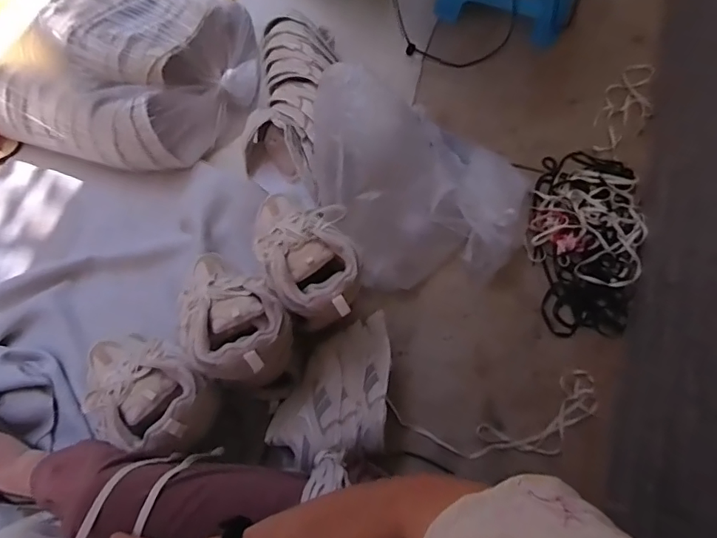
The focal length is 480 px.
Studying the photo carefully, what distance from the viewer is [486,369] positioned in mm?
922

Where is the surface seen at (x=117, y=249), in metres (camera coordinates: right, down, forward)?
(-0.515, -0.042, 1.039)

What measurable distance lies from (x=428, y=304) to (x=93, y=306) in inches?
25.91

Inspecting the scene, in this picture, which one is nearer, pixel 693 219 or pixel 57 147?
pixel 693 219

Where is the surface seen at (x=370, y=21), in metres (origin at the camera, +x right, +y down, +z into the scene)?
(0.032, -0.654, 1.278)

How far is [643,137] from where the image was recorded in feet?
3.763

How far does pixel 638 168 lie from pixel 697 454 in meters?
0.690

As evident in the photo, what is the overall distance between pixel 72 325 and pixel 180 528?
623mm

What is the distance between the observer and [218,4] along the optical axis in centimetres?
100.2

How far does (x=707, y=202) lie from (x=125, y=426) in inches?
37.66

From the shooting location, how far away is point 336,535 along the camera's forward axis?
1.238 ft

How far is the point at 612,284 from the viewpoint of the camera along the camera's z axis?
977 millimetres

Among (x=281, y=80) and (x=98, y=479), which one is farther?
(x=281, y=80)

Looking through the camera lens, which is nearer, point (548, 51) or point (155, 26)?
point (155, 26)

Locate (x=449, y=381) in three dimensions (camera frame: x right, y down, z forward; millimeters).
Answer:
(170, 211, 908)

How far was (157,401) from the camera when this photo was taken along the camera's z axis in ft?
2.090

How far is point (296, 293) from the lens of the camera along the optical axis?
2.207 feet

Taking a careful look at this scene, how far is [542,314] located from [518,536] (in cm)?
76.5

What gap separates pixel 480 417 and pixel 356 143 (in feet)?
1.791

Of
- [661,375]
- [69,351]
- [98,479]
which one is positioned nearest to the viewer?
[98,479]

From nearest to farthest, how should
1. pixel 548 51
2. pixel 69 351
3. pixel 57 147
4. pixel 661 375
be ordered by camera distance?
1. pixel 661 375
2. pixel 69 351
3. pixel 57 147
4. pixel 548 51

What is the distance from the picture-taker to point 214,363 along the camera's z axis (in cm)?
62.9

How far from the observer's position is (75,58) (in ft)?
3.110
